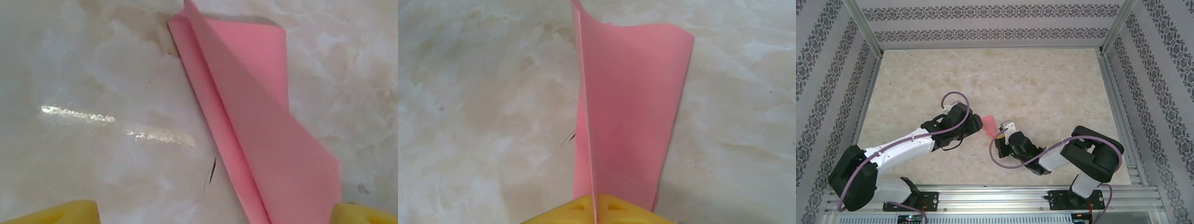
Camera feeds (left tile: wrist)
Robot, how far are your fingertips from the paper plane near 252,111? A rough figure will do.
That's about 10 centimetres.
